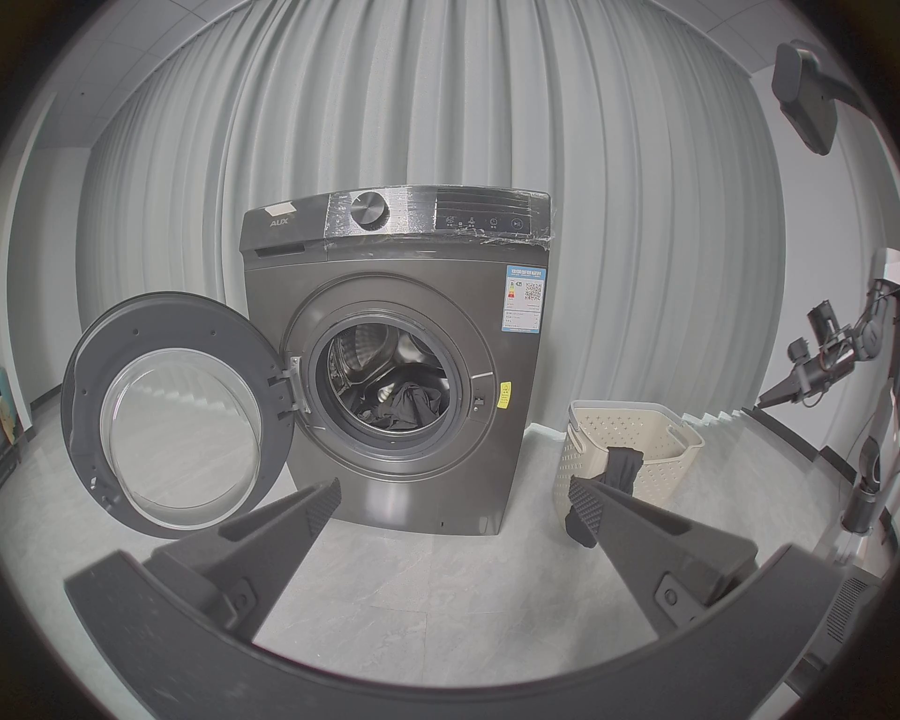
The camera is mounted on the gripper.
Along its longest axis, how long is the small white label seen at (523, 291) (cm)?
roughly 11.2 cm
